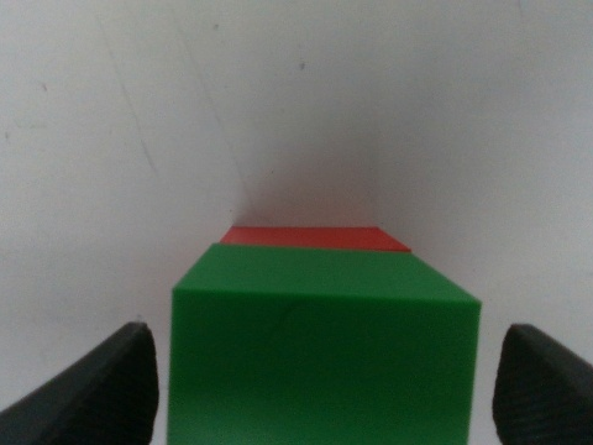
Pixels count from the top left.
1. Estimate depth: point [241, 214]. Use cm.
18.1 cm
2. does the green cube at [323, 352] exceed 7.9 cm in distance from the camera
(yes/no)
Yes
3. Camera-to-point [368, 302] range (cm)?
10.0 cm
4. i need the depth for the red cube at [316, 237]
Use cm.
16.7 cm
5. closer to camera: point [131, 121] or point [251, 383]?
Point [251, 383]
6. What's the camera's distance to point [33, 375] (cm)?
18.7 cm
